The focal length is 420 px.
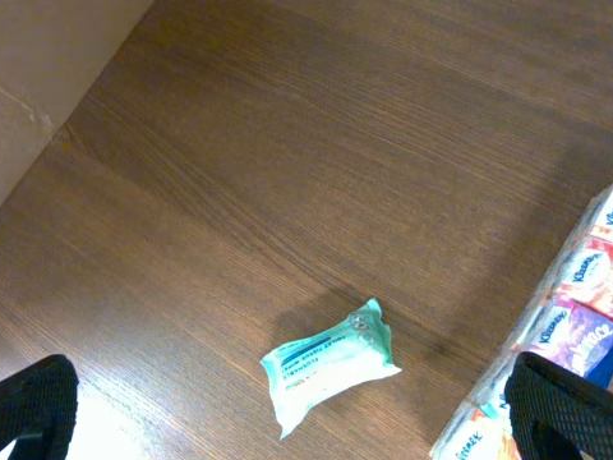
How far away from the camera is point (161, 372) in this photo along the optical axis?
0.41m

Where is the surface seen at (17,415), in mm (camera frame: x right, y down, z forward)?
(-48, 31, 68)

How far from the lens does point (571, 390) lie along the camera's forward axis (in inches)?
2.85

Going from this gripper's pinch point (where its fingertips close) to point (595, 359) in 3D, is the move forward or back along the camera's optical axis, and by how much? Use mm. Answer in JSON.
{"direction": "forward", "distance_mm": 191}

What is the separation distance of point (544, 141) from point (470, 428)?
0.911ft

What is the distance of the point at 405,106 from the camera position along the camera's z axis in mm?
441

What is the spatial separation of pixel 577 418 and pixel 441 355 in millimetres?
320

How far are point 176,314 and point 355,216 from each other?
0.677 feet

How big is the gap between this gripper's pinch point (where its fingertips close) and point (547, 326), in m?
0.28

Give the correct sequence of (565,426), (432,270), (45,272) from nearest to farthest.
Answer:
(565,426), (432,270), (45,272)

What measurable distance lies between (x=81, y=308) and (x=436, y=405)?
370mm

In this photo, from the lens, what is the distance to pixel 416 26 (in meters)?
0.47

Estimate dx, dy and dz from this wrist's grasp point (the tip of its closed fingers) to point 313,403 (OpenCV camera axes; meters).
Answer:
(0.006, 0.109, 0.246)

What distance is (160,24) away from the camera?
541 mm

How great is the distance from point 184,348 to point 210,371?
35mm

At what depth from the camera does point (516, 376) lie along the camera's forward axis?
0.08 meters

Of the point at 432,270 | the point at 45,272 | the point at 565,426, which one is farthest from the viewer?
the point at 45,272

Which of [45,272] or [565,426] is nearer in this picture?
[565,426]

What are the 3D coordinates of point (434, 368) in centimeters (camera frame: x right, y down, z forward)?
(11.3, 12.2, 36.2)

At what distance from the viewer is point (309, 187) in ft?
1.43

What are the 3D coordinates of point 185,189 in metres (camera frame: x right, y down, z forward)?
(-0.134, -0.045, 0.461)

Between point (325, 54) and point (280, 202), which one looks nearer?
point (280, 202)

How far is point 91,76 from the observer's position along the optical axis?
20.78 inches

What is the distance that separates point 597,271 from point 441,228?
13.1cm

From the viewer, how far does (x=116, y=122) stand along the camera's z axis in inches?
19.97

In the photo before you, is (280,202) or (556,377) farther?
(280,202)

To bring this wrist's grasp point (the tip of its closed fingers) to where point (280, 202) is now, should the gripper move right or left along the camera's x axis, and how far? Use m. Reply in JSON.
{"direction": "left", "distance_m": 0.027}
